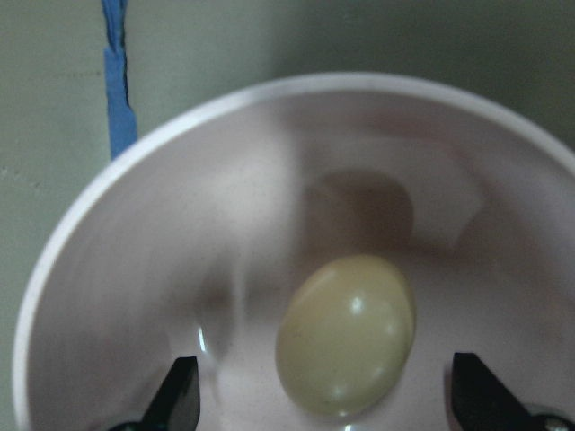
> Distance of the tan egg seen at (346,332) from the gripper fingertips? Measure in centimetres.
3.4 cm
